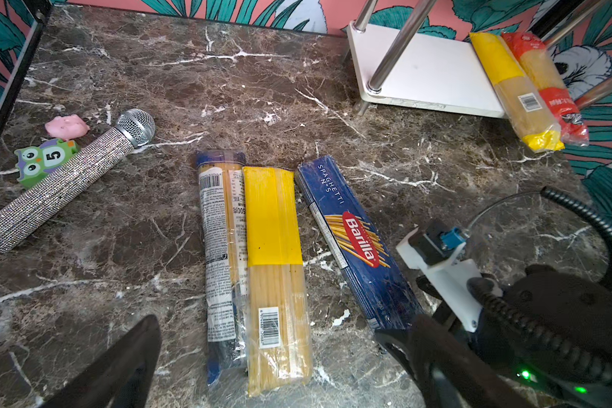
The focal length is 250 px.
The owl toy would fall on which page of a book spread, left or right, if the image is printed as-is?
Left
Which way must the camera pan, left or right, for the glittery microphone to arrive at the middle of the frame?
Left
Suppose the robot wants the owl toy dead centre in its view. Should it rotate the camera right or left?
Left
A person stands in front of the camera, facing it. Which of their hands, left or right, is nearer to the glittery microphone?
Right
